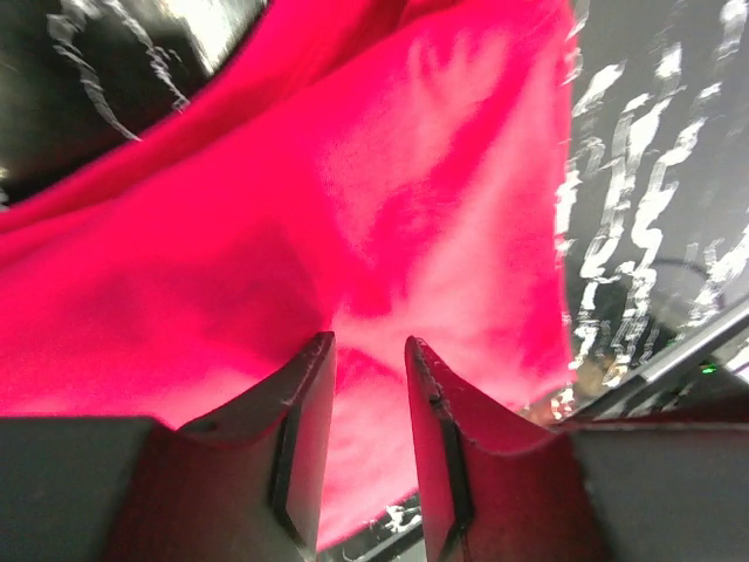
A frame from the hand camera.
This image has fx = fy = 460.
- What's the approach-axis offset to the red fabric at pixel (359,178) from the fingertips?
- around 24 millimeters
